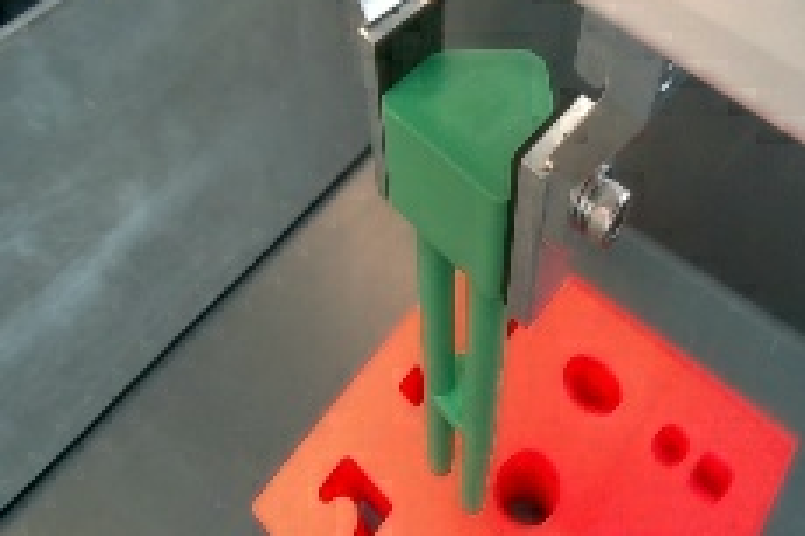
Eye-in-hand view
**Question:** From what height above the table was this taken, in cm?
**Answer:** 34.5 cm

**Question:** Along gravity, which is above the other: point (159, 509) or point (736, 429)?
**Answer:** point (736, 429)

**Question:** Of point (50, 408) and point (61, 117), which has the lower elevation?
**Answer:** point (50, 408)

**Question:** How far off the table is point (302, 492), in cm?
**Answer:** 4.9 cm

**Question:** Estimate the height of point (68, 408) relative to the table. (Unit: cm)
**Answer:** 1.5 cm

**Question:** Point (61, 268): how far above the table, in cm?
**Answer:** 6.1 cm

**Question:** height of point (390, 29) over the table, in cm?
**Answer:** 27.4 cm

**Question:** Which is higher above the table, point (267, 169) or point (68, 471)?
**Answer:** point (267, 169)

